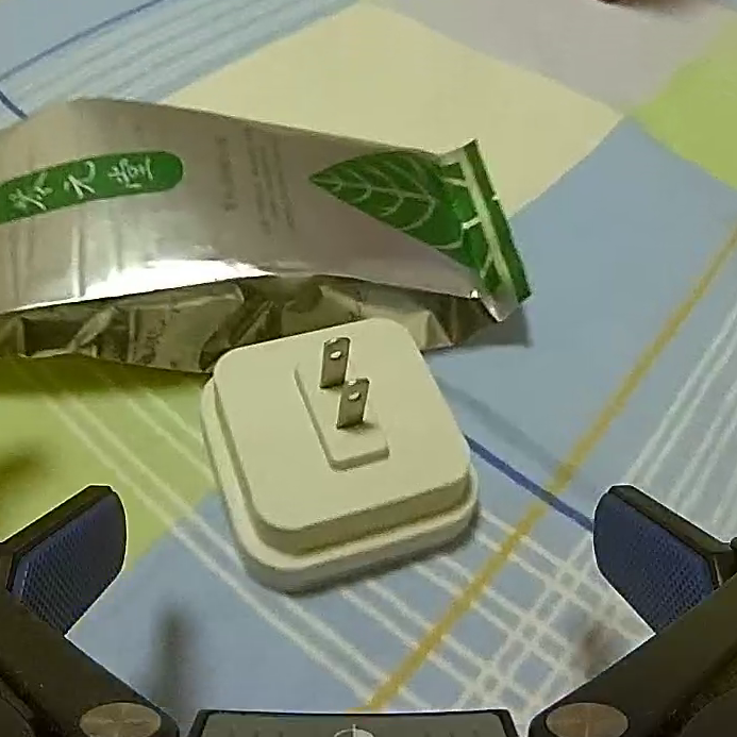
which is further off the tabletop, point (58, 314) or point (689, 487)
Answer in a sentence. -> Of point (58, 314) and point (689, 487), point (58, 314) is higher.
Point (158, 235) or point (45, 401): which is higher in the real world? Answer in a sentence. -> Of point (158, 235) and point (45, 401), point (158, 235) is higher.
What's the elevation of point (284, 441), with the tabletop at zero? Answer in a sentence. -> Point (284, 441) is 1.0 in above the tabletop.
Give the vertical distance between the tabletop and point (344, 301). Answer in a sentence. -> Relative to the tabletop, the height of point (344, 301) is 1.0 in.
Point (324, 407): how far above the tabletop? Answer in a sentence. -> Point (324, 407) is 1.1 in above the tabletop.
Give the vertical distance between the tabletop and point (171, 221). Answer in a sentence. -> Relative to the tabletop, the height of point (171, 221) is 1.5 in.
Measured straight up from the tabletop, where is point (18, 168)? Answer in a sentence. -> Point (18, 168) is 1.4 in above the tabletop.
